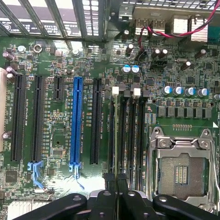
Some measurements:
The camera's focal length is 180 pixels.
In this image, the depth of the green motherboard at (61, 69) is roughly 0.196 meters.
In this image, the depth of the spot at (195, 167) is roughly 0.198 meters.
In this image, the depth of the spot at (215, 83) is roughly 0.206 meters.
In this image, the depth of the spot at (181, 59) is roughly 0.202 meters.
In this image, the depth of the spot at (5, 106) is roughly 0.189 meters.
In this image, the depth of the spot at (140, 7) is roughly 0.167 meters.
